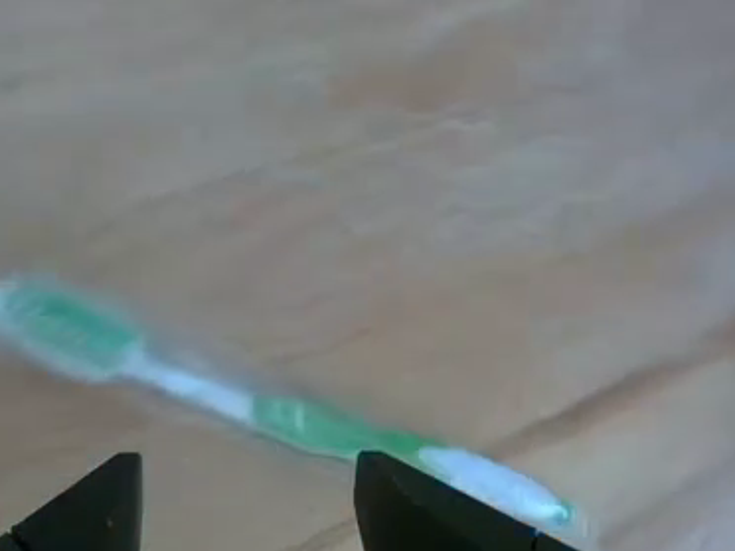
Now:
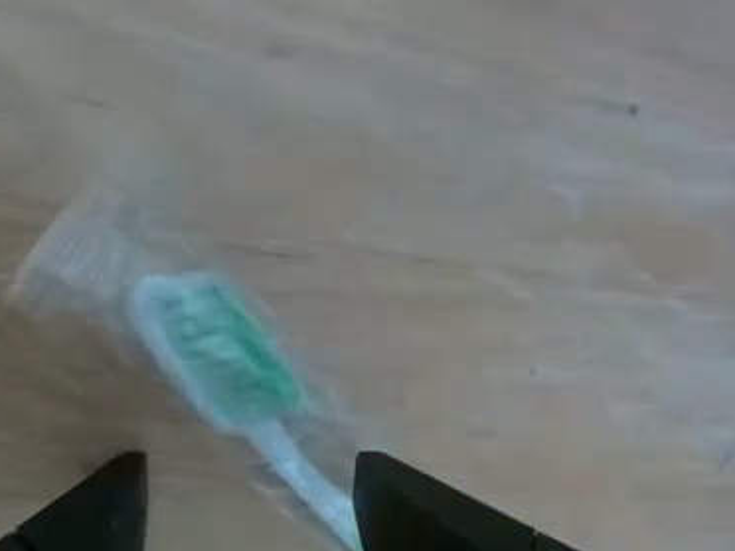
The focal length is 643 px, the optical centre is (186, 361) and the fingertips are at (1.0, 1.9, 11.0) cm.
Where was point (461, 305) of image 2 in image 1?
[264, 204]
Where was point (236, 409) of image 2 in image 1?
[101, 358]
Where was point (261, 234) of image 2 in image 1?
[72, 220]
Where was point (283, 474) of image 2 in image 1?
[170, 392]
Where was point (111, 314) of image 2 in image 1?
out of view
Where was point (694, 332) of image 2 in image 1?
[476, 141]
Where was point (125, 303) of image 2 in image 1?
out of view
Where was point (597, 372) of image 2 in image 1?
[410, 207]
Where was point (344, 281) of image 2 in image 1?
[154, 227]
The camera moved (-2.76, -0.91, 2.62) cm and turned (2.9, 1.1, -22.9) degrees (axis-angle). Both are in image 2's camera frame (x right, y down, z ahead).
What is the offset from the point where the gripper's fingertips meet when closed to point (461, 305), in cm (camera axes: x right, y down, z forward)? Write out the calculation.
Same point in image 1: (264, 204)
Lens distortion: small
Without the rotation = (264, 204) rotated by (-2.9, -1.1, 22.9) degrees = (299, 277)
Shift in x = 299 - 461 = -162 px
Pixels from centre = 299 - 186 = 113 px
Depth = (focal length * move right - pixels from centre * move ahead) / shift = (643 * (-2.76) - 113 * 2.62) / (-162) = (-1774.68 - 296.06) / (-162) = -2070.74 / (-162) = 12.8 cm
Right of the camera = (x - centre x) * depth / focal length = (461 - 186) * 12.8 / 643 = 5.5 cm
Down from the camera = (y - centre y) * depth / focal length = (305 - 361) * 12.8 / 643 = -1.1 cm
Offset = (right, down, depth) - fingertips = (5.5, -1.1, 12.8) - (1.0, 1.9, 11.0) = (4.5, -3.0, 1.8) cm
Between the fingers? no
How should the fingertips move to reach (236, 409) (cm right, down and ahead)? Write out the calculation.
Same point in image 1: (101, 358)
Lens distortion: small
Without the rotation = (101, 358) rotated by (-2.9, -1.1, 22.9) degrees = (90, 354)
Shift in x = 90 - 236 = -146 px
Pixels from centre = 90 - 186 = -96 px
Depth = (focal length * move right - pixels from centre * move ahead) / shift = (643 * (-2.76) - (-96) * 2.62) / (-146) = (-1774.68 - (-251.52)) / (-146) = -1523.16 / (-146) = 10.4 cm
Right of the camera = (x - centre x) * depth / focal length = (236 - 186) * 10.4 / 643 = 0.8 cm
Down from the camera = (y - centre y) * depth / focal length = (409 - 361) * 10.4 / 643 = 0.8 cm
Offset = (right, down, depth) - fingertips = (0.8, 0.8, 10.4) - (1.0, 1.9, 11.0) = (-0.2, -1.1, -0.6) cm
Between the fingers? maybe
